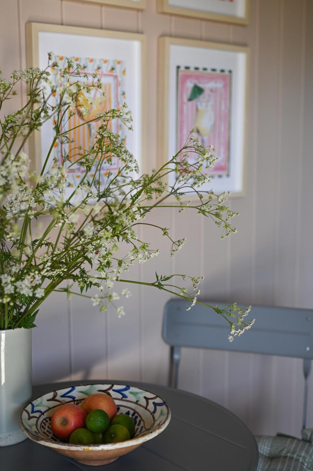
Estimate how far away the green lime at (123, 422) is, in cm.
121.5
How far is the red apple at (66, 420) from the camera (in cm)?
119.5
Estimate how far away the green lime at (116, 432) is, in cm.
114.8
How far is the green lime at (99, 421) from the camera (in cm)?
117.1
